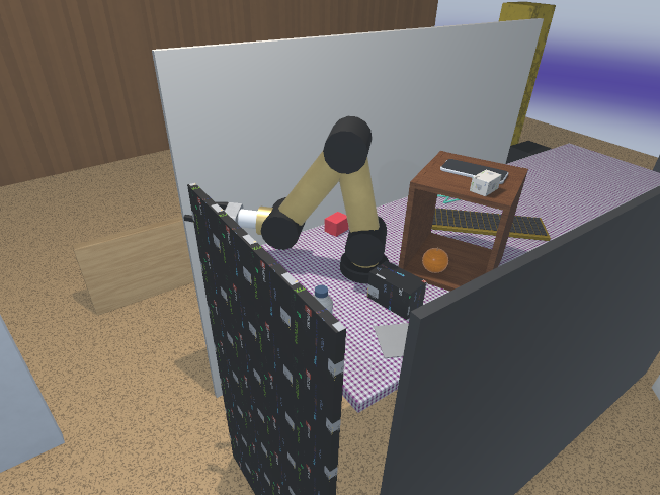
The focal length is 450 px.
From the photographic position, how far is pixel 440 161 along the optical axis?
1.20m

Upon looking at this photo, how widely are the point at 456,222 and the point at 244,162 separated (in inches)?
28.84

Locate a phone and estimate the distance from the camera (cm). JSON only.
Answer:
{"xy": [470, 169], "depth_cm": 113.9}

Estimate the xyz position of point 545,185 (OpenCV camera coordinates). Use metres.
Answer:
(0.836, -0.239, 1.749)

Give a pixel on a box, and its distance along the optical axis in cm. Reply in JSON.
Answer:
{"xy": [336, 224], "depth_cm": 136.7}

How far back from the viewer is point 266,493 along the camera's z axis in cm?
147.4

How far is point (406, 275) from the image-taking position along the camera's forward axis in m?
1.09

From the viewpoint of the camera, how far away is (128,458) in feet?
5.76

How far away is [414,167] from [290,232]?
1.07 m

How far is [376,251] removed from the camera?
114.5cm

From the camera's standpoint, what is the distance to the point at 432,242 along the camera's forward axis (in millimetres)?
1354

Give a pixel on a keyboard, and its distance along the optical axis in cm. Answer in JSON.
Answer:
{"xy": [488, 224], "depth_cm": 145.0}

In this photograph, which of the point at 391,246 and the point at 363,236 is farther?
the point at 391,246

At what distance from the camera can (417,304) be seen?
1090mm

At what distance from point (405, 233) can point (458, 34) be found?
111.5 cm

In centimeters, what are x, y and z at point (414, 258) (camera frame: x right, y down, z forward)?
(24.1, 3.2, 127.9)

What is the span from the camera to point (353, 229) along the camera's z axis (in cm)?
114.7

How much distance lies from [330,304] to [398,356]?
188 mm

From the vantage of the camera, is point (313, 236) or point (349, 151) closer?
point (349, 151)

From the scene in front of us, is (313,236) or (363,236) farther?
(313,236)
